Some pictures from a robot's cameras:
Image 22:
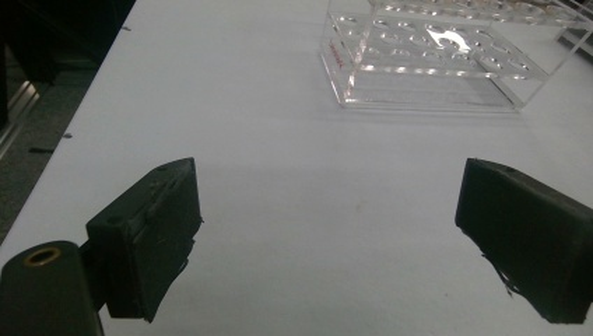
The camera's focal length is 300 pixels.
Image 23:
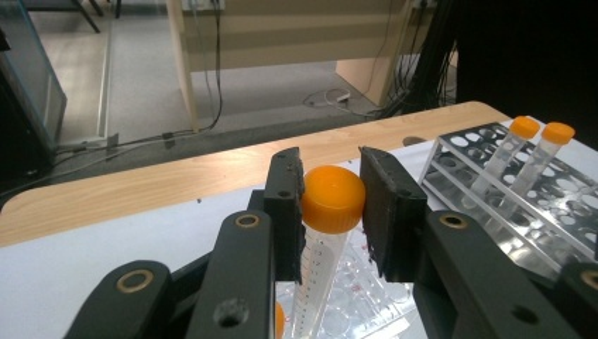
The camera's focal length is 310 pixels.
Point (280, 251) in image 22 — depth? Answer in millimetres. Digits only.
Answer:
135
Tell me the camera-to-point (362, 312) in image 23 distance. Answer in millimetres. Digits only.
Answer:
253
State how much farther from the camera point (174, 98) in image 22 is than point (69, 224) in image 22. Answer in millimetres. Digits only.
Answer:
65
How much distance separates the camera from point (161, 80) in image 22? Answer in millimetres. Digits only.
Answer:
205
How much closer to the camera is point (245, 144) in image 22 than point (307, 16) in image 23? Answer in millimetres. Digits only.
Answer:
1257
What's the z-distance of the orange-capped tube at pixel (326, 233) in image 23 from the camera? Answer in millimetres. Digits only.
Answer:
97
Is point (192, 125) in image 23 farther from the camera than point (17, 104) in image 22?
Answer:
Yep
